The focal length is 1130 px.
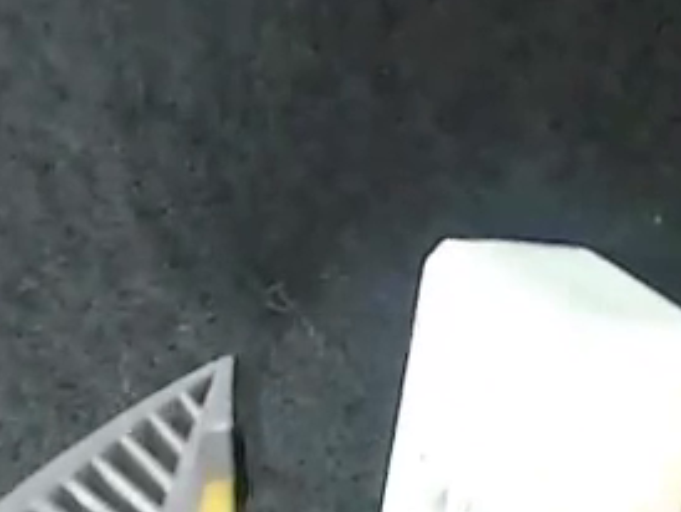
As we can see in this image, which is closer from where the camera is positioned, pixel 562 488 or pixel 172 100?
pixel 562 488

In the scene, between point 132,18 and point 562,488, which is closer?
point 562,488

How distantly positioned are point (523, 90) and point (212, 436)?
0.05 meters

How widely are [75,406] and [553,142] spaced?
0.07 m

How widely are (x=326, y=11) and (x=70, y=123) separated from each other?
0.03 metres

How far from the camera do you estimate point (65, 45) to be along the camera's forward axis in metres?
0.13

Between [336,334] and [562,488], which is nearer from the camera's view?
[562,488]

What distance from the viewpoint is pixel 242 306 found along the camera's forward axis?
0.453 ft

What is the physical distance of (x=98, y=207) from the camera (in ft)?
0.45

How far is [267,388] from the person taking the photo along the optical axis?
0.14 meters

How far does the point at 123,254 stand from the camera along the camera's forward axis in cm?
13.8

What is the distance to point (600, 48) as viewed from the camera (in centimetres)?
12.6

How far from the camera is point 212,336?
0.14 metres

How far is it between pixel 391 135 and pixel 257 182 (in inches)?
0.67

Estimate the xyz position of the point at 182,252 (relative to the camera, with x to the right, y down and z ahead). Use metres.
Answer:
(-0.019, 0.000, 0.137)

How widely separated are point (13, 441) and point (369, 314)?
0.162 feet

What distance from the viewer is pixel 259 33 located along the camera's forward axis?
13.0 cm

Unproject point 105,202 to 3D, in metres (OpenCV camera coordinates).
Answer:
(-0.029, -0.006, 0.136)

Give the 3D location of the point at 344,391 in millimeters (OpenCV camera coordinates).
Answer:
(0, 17, 139)

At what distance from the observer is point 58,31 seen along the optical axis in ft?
0.43
